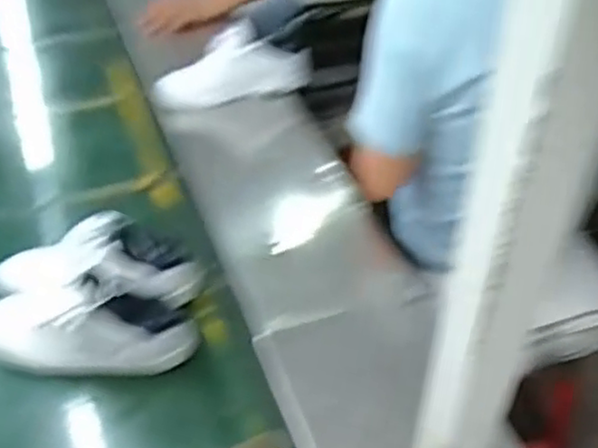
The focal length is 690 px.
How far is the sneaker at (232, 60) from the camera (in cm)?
127.5
